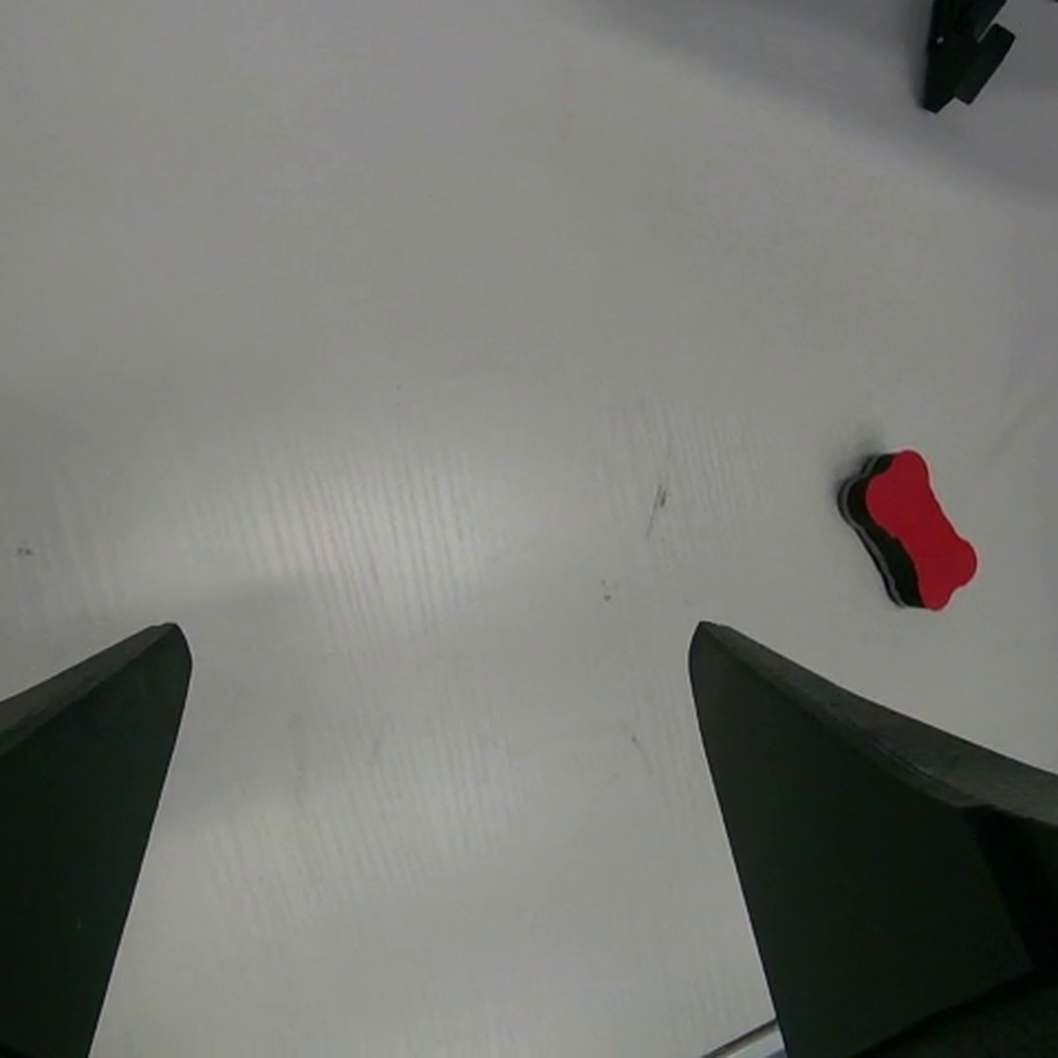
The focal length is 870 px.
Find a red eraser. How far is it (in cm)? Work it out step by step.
Position in the image: (889, 501)
Edges: (868, 458), (947, 601)
Apparent size = √((947 - 868)² + (601 - 458)²) = 163 px
Real size ≈ 7.5 cm
Depth = focal length × real size / apparent size = 870 × 7.5 / 163 = 40.0 cm
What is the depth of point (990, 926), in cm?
6.8
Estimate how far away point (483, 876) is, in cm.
32.7
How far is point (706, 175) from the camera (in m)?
0.367
